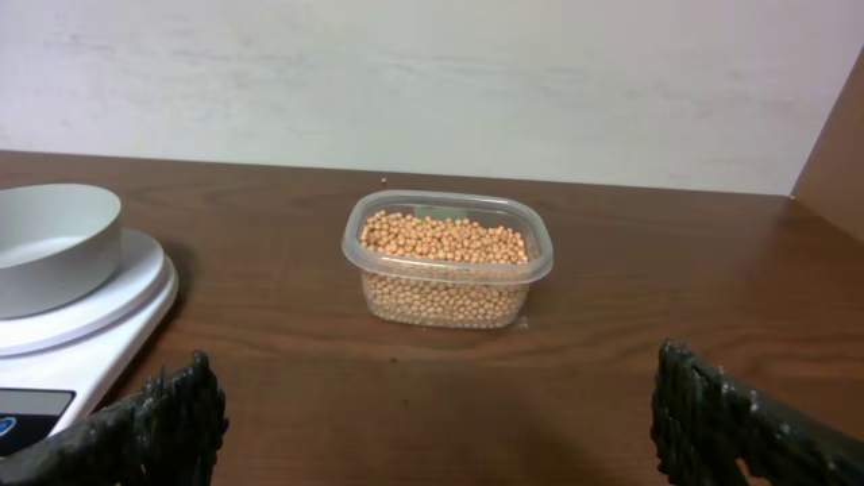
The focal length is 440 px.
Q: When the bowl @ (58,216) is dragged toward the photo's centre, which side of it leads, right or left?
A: right
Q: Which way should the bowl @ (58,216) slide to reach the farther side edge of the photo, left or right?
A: right
